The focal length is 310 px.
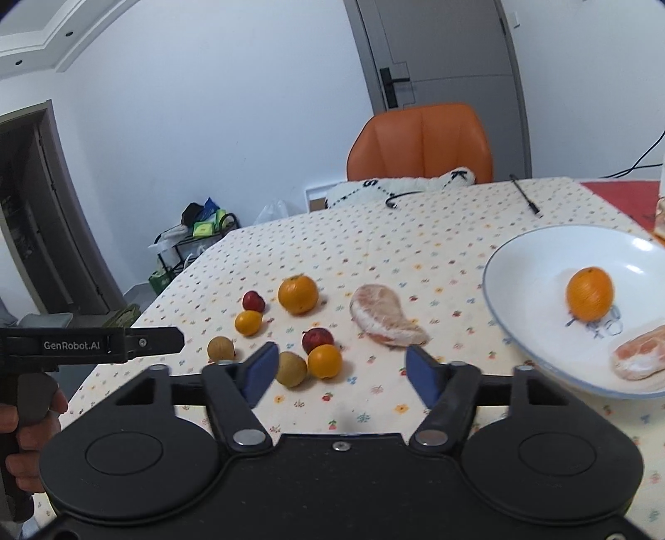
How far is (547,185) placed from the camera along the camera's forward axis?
457mm

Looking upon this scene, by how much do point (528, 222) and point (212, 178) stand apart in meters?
1.944

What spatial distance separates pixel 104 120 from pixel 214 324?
2.519 meters

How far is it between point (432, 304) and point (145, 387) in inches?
9.40

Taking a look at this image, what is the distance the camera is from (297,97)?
5.102ft

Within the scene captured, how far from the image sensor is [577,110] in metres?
0.869

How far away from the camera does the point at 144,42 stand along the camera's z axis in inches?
53.68

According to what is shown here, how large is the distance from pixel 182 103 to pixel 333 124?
1.029 metres

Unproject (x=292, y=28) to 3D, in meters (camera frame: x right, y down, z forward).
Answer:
(-0.280, -1.390, 1.331)

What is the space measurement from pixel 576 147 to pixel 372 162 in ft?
3.068

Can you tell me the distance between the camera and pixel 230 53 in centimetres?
143.0

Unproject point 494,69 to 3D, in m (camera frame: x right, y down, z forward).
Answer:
(0.848, -1.136, 1.300)

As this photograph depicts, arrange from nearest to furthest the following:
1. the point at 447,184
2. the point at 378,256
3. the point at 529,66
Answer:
the point at 378,256
the point at 447,184
the point at 529,66

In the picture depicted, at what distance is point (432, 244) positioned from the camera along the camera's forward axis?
360 millimetres

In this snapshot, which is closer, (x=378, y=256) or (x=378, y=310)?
(x=378, y=310)

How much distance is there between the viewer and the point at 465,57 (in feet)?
4.251

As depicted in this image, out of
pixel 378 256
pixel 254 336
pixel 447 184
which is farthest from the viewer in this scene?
pixel 447 184

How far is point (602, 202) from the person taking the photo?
34.3cm

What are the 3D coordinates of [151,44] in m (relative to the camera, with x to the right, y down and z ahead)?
(-1.307, -1.574, 1.378)

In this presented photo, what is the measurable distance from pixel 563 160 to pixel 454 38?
2.869 ft

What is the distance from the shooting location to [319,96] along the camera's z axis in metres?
1.539

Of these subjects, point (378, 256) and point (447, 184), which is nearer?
point (378, 256)

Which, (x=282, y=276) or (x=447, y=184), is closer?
(x=282, y=276)
